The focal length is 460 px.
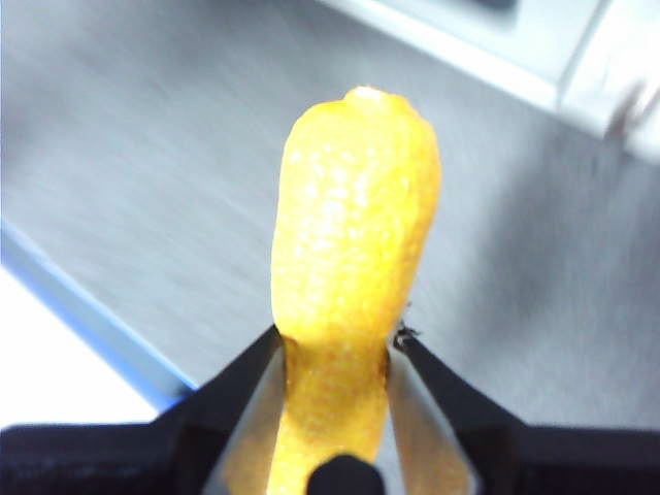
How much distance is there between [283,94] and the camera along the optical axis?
0.34 m

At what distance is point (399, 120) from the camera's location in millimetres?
100

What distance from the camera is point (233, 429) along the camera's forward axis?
0.08 meters

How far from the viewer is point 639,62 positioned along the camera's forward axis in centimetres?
19.3

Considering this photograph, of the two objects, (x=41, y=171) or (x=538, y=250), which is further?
(x=41, y=171)

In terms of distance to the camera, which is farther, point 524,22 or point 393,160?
point 524,22

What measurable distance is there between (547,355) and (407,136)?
22.8 centimetres

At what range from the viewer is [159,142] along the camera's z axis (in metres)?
0.35

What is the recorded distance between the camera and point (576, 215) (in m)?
0.28

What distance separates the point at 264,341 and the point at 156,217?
258 mm

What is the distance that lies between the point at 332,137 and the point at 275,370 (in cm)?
5.5

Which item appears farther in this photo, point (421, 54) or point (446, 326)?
point (421, 54)

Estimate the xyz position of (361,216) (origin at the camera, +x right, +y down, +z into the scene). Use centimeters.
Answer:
(0.5, -0.6, 9.7)

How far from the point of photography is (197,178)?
0.34 meters

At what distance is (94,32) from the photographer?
376 millimetres

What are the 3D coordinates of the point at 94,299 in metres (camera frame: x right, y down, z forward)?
(-0.179, 0.039, 0.343)

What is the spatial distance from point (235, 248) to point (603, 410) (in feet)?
0.82

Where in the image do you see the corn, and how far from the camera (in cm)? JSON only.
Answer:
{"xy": [356, 237], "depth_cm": 9.9}
